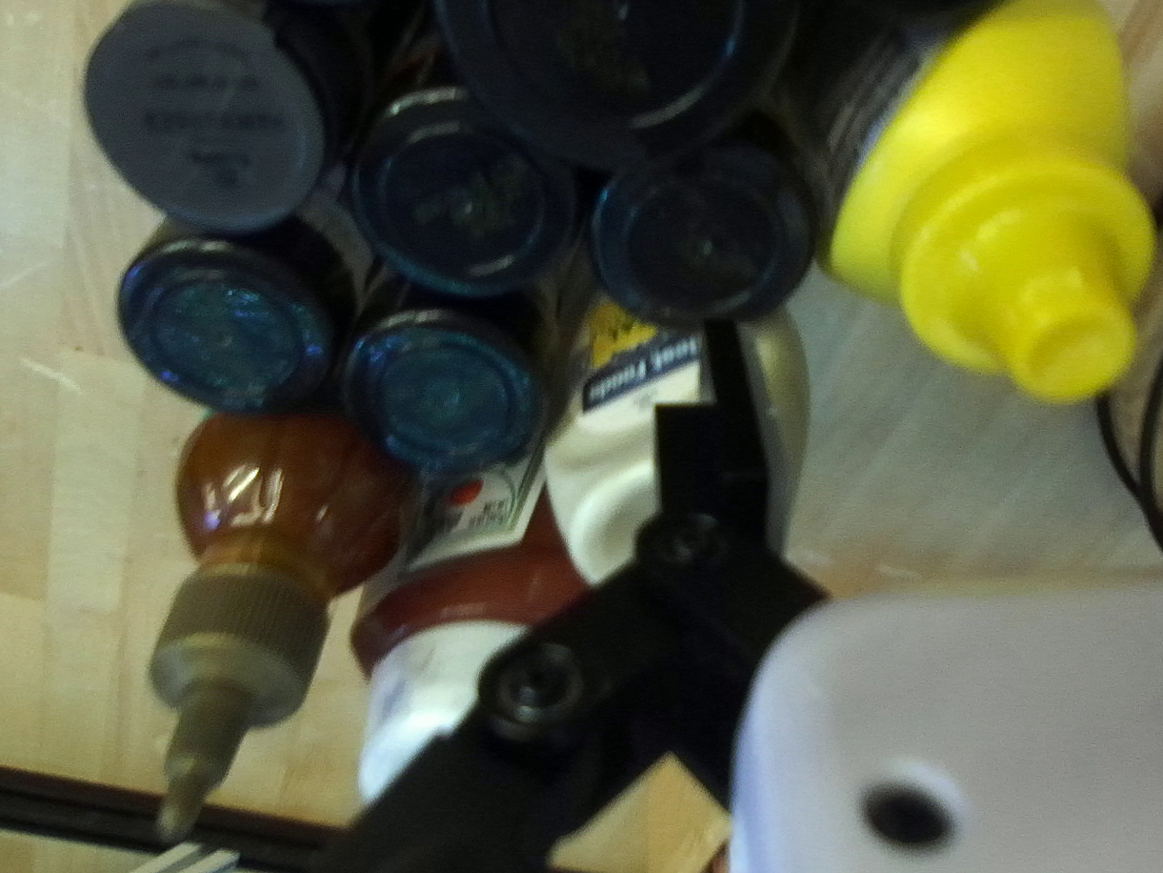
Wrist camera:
[request] Which side edge, right or left, could the brown bottle @ (x=295, y=496) reach only after the longer sideways trip?
[reply] right
[request] Which horizontal direction in the camera image points from the brown bottle @ (x=295, y=496) toward the yellow squeeze bottle @ (x=968, y=124): right or left?
[reply] right
[request] Suppose two grippers wait at opposite side edges of the image. Which one, left or right, has the longer reach to the yellow squeeze bottle @ (x=968, y=124)?
[reply] left
